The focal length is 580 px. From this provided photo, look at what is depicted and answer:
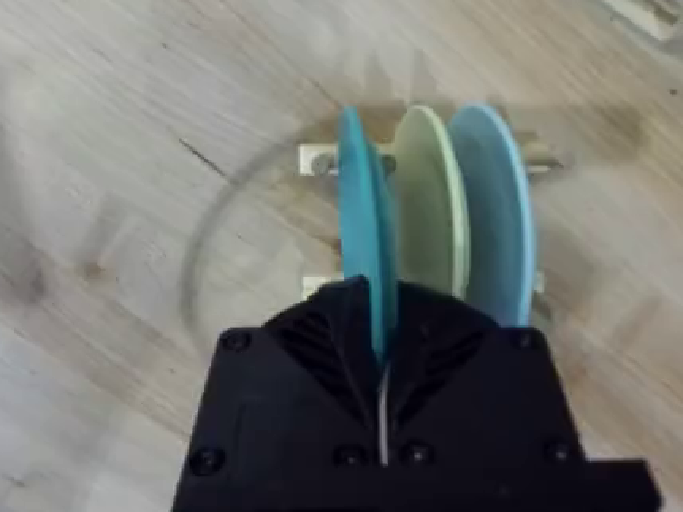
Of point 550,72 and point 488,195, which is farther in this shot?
point 550,72

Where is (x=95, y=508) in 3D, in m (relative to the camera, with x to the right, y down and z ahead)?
(-0.139, 0.143, 0.339)

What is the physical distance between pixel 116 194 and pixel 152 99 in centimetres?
5.3

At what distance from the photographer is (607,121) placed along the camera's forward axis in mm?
297

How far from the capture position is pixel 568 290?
314mm

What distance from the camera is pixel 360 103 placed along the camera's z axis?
0.298 m

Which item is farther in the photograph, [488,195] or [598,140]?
[598,140]

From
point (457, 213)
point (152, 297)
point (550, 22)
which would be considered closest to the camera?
point (457, 213)

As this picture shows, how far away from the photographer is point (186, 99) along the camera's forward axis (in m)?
0.298

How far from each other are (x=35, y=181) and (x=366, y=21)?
188mm

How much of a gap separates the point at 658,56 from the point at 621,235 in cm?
9.5

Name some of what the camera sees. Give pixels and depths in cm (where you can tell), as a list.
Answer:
- teal-blue plate (366, 251)
- pale-blue disc (496, 195): 21.7 cm
- dish rack (322, 162): 28.5 cm
- pale yellow plate (425, 203)

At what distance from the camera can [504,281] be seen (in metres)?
0.213

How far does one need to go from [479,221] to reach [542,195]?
9.8 cm

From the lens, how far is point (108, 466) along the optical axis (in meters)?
0.334

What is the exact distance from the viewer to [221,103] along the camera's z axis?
0.299m

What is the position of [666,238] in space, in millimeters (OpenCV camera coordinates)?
(178, -10, 308)

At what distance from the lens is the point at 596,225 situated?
0.307m
